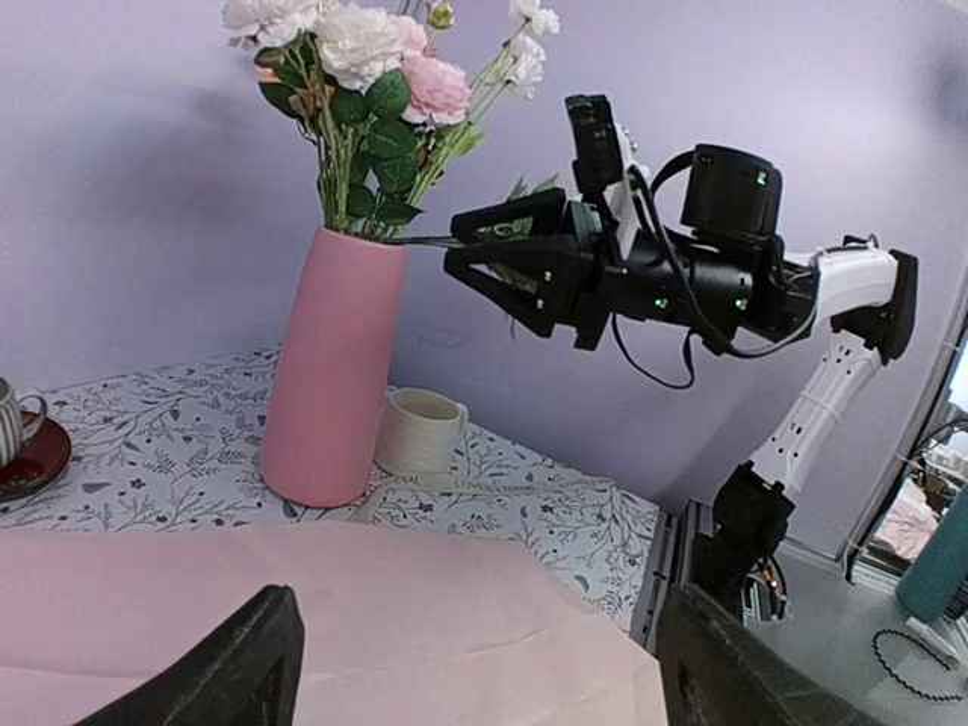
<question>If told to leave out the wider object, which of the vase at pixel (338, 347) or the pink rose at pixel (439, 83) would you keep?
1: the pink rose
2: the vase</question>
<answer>1</answer>
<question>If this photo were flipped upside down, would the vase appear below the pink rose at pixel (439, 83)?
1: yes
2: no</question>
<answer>2</answer>
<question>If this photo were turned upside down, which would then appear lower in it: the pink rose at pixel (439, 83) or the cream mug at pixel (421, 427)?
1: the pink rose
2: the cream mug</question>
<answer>1</answer>
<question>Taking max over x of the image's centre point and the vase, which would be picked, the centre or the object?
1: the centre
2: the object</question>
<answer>1</answer>
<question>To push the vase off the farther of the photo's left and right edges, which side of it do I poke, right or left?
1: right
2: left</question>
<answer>2</answer>
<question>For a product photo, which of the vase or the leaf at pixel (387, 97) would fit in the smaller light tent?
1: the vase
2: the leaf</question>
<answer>2</answer>
